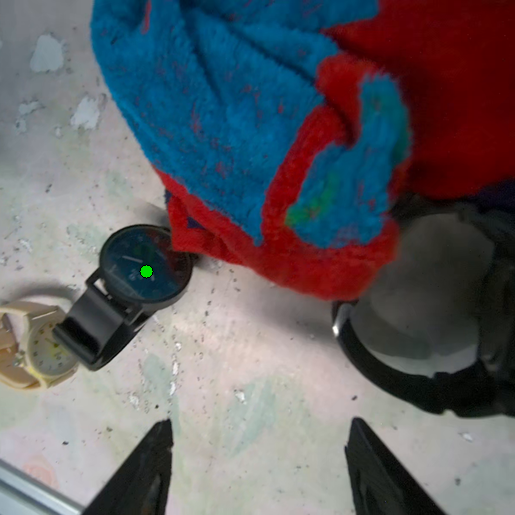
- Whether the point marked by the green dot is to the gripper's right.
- no
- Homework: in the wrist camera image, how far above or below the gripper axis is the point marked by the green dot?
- The point marked by the green dot is 2.9 centimeters up.
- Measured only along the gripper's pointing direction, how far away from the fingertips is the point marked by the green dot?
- 5.1 centimeters.
